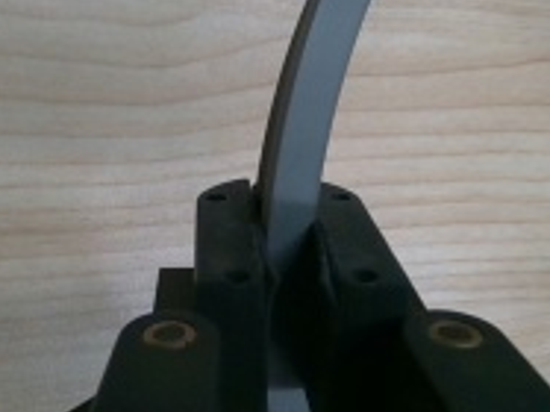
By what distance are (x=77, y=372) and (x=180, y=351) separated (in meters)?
0.096

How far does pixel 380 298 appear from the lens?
7.9 cm

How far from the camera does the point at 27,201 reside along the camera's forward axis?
14.2 cm

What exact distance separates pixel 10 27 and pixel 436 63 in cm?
11.9

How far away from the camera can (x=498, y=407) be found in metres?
0.063

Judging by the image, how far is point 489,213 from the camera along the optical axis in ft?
0.684

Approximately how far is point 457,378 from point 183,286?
0.040 meters

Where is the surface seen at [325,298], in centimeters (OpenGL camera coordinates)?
(0.6, -1.2, -8.3)

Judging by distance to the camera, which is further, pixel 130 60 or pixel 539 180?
pixel 539 180

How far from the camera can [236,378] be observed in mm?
79

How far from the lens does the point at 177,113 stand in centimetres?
15.6

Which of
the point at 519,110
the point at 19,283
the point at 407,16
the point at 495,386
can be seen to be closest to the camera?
the point at 495,386

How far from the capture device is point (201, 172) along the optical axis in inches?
6.36

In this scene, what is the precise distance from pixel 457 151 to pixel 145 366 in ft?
0.502

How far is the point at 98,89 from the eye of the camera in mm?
147

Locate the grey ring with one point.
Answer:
[322,142]

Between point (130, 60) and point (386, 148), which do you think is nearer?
point (130, 60)

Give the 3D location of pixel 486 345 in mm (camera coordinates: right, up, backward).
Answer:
(23, -16, -74)
